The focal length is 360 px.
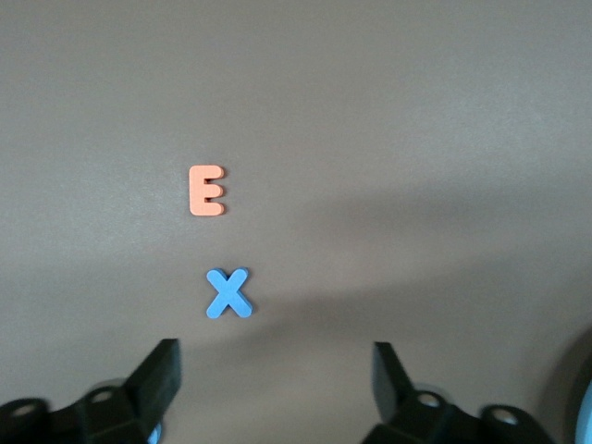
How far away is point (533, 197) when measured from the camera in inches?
9.24

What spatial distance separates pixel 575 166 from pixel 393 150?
121mm

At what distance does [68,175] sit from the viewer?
0.233 meters

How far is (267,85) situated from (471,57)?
0.434 feet

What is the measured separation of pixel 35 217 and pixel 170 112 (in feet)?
0.373

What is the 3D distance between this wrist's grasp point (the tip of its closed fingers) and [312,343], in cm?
8.0

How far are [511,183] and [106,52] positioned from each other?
276mm

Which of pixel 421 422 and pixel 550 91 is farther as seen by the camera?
pixel 550 91

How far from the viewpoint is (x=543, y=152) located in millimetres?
233

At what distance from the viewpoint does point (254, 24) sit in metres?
0.227

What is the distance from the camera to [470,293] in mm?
238

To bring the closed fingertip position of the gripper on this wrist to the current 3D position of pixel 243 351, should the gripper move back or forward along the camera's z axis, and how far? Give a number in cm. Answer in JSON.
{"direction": "forward", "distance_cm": 7.6}

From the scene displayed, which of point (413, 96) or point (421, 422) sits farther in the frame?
point (413, 96)

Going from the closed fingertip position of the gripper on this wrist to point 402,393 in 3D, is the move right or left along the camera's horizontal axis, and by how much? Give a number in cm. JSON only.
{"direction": "right", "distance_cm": 4.4}

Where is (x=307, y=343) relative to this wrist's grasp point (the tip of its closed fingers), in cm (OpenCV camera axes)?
(1.6, 1.7, 7.6)

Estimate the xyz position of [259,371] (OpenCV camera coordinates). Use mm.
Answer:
(-27, 98, 241)

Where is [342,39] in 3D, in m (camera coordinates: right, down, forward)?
(0.028, -0.119, 0.228)

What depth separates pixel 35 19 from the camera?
0.743 ft

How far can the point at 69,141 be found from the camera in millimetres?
231

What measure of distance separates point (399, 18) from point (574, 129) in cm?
13.6

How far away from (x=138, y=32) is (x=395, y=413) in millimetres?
253

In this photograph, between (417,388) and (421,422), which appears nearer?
(421,422)

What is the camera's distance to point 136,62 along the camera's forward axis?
0.228 metres

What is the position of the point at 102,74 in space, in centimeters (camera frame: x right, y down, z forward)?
(-12.7, -9.8, 22.9)

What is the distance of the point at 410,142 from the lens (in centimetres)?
23.2
